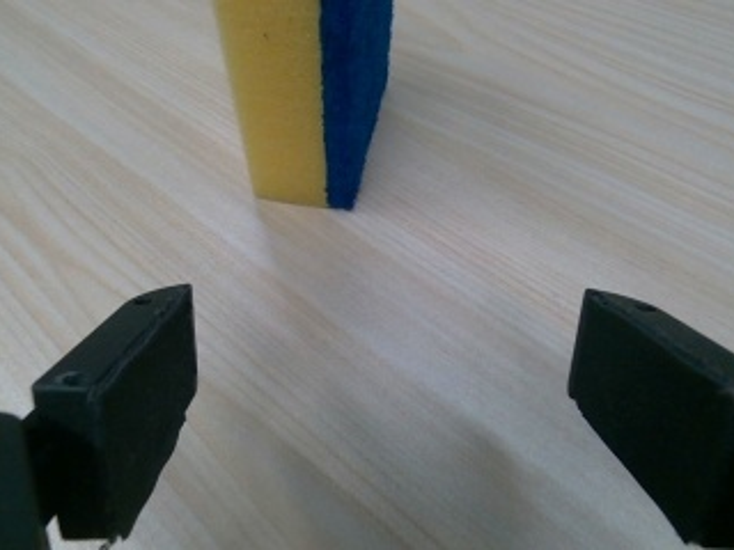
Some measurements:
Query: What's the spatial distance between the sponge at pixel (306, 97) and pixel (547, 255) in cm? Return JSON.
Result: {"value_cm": 8.5}
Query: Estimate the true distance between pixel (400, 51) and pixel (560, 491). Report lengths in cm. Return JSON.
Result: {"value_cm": 17.1}
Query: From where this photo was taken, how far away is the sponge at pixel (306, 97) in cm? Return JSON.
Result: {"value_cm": 12.5}
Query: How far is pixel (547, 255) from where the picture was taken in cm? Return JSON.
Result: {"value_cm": 15.4}
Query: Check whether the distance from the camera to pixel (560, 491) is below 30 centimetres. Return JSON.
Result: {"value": true}
